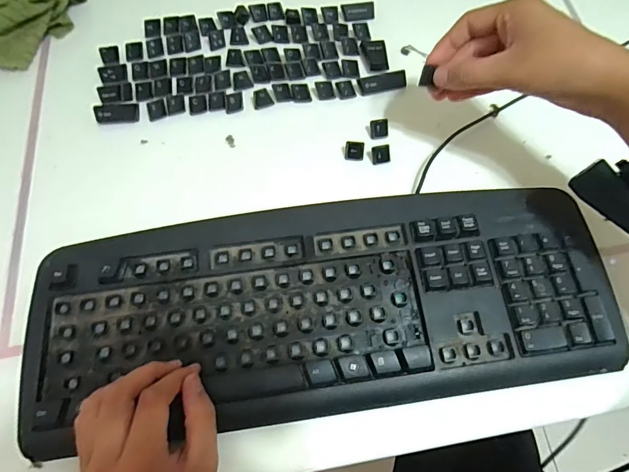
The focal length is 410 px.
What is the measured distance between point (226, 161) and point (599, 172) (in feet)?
1.025

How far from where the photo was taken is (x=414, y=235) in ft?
1.102

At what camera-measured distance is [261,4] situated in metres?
0.459

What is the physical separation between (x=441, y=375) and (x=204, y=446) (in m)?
0.170

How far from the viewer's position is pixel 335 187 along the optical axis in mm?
369

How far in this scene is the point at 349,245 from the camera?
342mm

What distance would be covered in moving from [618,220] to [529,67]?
4.98 inches

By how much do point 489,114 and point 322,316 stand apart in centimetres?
26.3

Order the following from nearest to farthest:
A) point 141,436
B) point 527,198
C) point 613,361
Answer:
point 141,436, point 613,361, point 527,198

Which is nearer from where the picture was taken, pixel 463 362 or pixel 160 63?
pixel 463 362

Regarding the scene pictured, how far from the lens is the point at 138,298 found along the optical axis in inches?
13.06

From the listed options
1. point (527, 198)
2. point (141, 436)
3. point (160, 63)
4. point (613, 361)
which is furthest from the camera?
point (160, 63)

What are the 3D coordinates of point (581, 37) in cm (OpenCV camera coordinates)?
(17.5, -13.0, 25.7)

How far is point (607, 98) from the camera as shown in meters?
0.253

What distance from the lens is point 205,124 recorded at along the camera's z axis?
415 mm

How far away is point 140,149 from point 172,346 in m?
0.197

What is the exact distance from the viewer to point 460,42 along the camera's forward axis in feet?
1.015

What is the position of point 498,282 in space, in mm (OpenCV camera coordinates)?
(147, 37, 317)

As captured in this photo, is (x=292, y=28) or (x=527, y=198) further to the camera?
(x=292, y=28)

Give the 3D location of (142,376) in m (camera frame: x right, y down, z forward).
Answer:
(-0.111, 0.091, 0.275)

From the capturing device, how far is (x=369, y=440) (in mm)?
324

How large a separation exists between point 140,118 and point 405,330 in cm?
32.3
